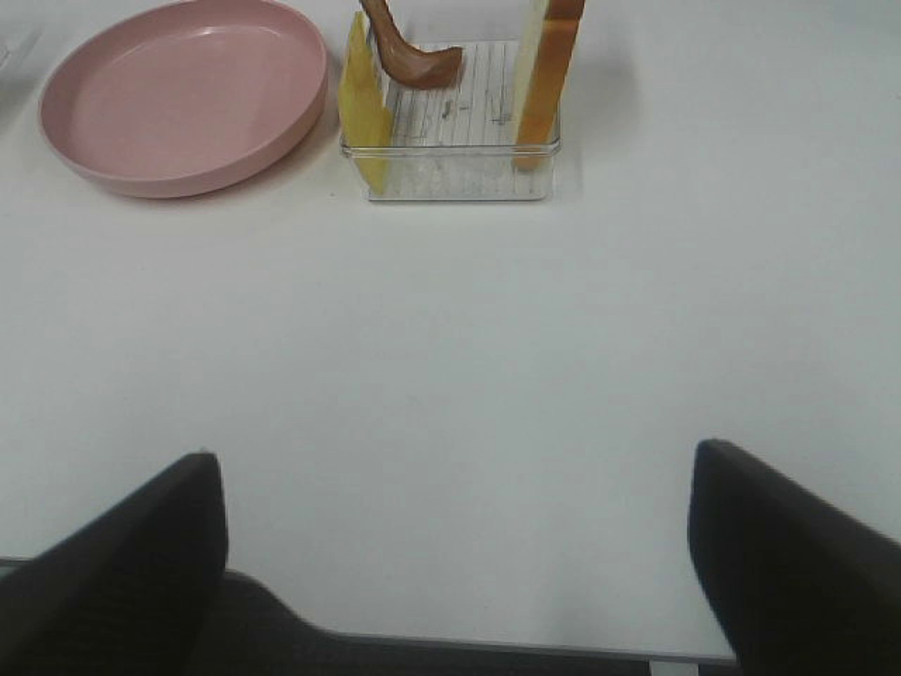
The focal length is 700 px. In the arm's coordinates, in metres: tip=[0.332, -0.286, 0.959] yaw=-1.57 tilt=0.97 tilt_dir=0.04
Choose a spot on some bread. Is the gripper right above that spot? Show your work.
Bread: at (552, 27)
Where the gripper would land: below the picture
Offset right in the picture ≈ 0.052 m
Offset up in the picture ≈ 0.294 m
Picture right, in the arm's axes = (cos(yaw), sin(yaw)) = (cos(-1.57), sin(-1.57)) = (0.001, -1.000)
Picture up, in the arm's axes = (-sin(yaw), cos(yaw)) = (1.000, 0.001)
Move = offset right · picture right + offset up · picture up = 0.052 · (0.001, -1.000) + 0.294 · (1.000, 0.001) = (0.294, -0.052) m
Target = tip + move = (0.332, -0.286) + (0.294, -0.052) = (0.626, -0.338) m
Distance to move = √(0.294² + (-0.052)²) = 0.299 m
Lined up (within 0.02 m)? 0.299 ≥ 0.02, so no
